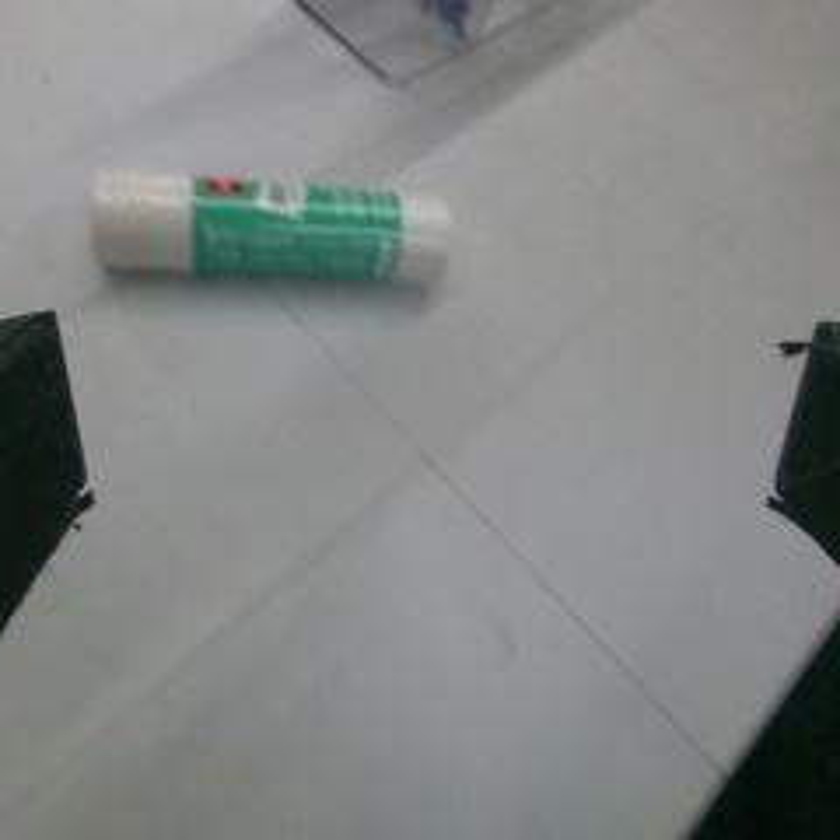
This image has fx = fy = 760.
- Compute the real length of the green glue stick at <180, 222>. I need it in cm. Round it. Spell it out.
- Nine centimetres
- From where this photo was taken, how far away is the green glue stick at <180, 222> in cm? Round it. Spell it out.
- Twenty centimetres
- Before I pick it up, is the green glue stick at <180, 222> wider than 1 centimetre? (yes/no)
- Yes
